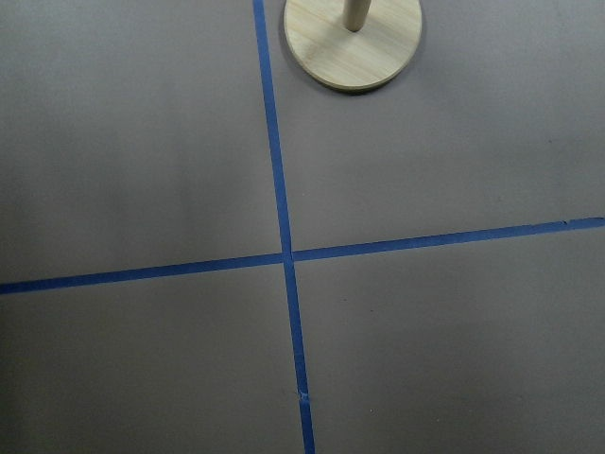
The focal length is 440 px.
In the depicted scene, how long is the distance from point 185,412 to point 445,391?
249 millimetres

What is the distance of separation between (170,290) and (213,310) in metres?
0.044

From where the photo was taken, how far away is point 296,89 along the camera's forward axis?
1.353 feet

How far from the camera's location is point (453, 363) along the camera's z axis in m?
0.419

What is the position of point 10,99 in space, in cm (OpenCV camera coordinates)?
(-27.5, -12.2, 41.2)

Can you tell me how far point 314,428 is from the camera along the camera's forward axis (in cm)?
42.1

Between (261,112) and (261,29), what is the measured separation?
7.6cm

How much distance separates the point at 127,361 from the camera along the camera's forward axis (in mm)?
418

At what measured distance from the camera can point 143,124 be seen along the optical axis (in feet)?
1.354

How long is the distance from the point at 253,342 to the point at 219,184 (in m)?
0.153

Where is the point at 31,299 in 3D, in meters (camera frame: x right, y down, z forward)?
(-0.257, 0.066, 0.416)

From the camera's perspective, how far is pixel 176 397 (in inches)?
16.50

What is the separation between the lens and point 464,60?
41.2cm

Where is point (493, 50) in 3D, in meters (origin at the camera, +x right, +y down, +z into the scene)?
(0.179, -0.168, 0.412)

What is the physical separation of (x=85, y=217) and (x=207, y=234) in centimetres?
11.6

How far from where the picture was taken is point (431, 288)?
0.417 metres

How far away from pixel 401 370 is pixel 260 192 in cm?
21.6

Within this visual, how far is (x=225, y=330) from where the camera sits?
41.8cm
